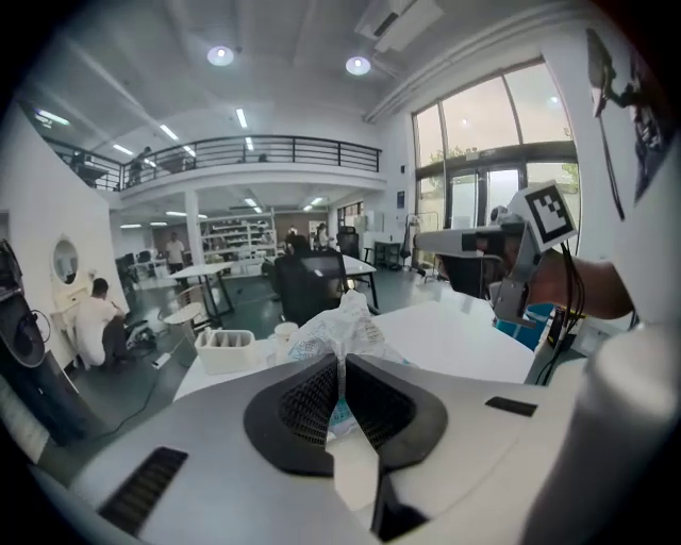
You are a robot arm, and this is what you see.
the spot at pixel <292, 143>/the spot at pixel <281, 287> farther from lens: The spot at pixel <292, 143>
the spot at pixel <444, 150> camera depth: 2.7 m
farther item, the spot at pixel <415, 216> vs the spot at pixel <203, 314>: The spot at pixel <415, 216>
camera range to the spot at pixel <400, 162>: 3.7 m
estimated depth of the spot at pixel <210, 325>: 1.9 m
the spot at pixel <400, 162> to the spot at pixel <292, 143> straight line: 2.9 m
